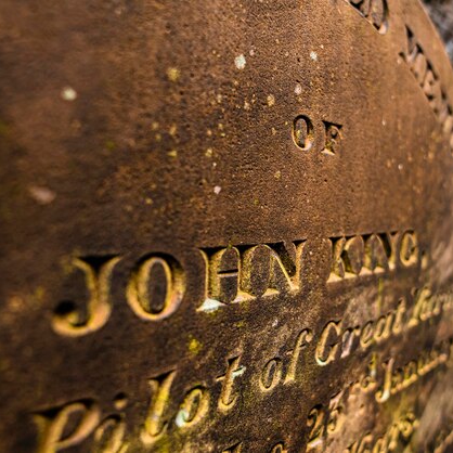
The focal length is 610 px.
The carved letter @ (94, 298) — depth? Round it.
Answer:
around 39 cm
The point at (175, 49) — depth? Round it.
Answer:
around 42 cm
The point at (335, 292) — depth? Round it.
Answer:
around 58 cm
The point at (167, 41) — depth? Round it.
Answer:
around 41 cm
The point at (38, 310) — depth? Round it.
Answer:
around 36 cm
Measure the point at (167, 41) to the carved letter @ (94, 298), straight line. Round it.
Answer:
around 18 cm
